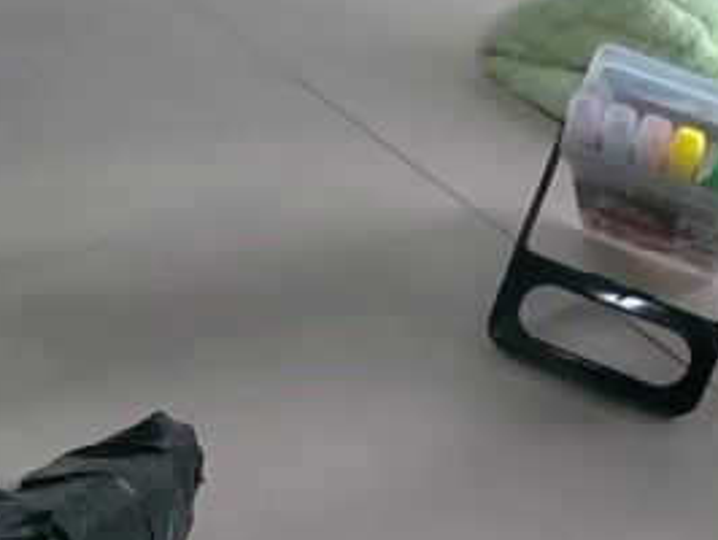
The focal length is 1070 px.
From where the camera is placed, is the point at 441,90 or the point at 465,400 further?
the point at 441,90

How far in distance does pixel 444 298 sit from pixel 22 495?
31.2 centimetres

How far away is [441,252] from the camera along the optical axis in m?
0.415

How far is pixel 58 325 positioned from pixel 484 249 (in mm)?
169

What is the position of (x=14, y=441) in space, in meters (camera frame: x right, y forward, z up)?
(-0.092, 0.290, -0.047)

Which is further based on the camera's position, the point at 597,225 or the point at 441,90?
the point at 441,90

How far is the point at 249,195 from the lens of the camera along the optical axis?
425 millimetres

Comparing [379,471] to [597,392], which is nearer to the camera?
[379,471]

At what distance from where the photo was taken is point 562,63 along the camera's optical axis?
546 mm

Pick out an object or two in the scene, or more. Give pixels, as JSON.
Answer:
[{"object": "green cloth", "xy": [630, 28]}]

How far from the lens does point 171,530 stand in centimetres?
9.5

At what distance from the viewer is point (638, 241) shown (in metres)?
0.413

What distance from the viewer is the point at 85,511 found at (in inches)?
3.07

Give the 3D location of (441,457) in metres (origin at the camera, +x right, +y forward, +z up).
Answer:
(0.025, 0.314, -0.056)

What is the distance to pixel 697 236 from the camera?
0.369 m

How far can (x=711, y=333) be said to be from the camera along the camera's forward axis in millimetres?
336

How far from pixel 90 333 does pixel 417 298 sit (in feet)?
0.378

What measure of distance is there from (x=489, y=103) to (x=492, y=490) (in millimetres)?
288
